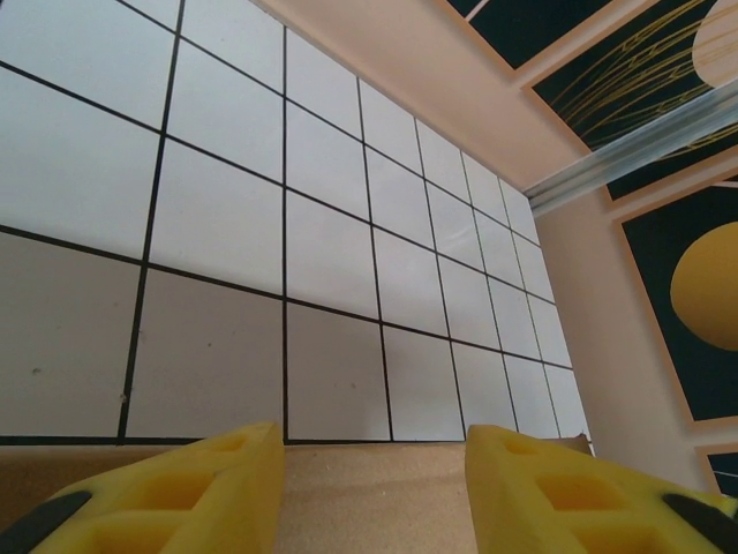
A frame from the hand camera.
Looking at this photo, what's the depth of the paper box @ (375, 502)?
The camera sees the paper box @ (375, 502) at a depth of 291 mm.
Is point (511, 373) nearer to the camera than point (599, 398), or the other way round?
Weighing point (599, 398) against point (511, 373) for camera distance, the nearer is point (511, 373).
How far is the paper box @ (375, 502) from point (511, 373)?
Going straight from the paper box @ (375, 502) to point (511, 373) covers 288 mm.
What distance separates point (137, 359) from the camera?
Relative to the camera, point (137, 359) sits at a depth of 248 mm.
What's the depth of point (305, 196) in this frame?
The camera's distance to point (305, 196) comes out to 388 mm.
Who's closer to the camera, point (725, 416) or point (692, 159)?
Depth-wise, of point (725, 416) and point (692, 159), the nearer is point (725, 416).
Distance of point (439, 58) from the lens?
Point (439, 58) has a depth from the camera of 555 mm.
